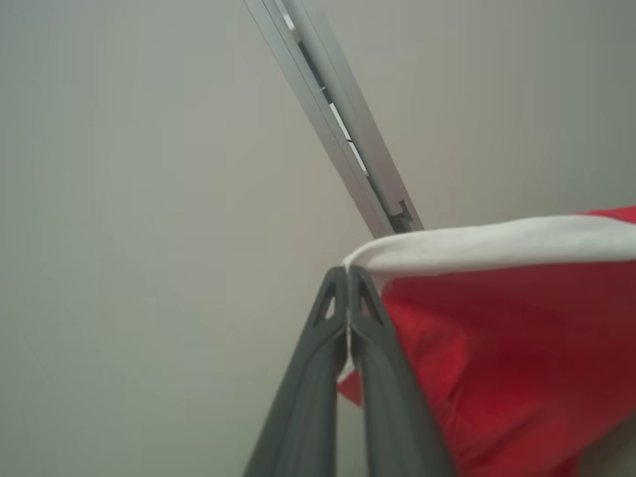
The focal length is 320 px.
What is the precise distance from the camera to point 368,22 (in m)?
0.400

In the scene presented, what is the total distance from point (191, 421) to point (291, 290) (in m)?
0.223

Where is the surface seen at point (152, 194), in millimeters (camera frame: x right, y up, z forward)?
(-185, 49, 390)

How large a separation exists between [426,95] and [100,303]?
47.8 cm

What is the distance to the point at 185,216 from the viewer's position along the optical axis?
400 millimetres

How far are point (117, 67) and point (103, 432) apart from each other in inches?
17.16

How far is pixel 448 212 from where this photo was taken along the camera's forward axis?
0.464 m

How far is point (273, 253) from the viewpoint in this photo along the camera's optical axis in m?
0.425

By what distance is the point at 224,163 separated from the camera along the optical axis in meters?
0.398

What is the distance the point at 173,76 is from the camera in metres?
0.374

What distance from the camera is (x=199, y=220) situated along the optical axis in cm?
40.2

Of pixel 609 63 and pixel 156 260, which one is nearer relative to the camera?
pixel 156 260

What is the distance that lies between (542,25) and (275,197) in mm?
446

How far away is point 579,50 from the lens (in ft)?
1.464

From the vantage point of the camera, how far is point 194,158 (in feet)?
1.283

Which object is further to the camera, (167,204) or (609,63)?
(609,63)

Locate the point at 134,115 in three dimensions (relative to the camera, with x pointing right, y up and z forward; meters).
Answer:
(-0.195, 0.132, 0.373)

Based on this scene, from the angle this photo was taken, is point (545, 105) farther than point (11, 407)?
Yes

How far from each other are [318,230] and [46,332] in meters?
0.338

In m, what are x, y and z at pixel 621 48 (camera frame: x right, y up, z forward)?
(0.473, 0.300, 0.455)

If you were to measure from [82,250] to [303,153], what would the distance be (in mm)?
273
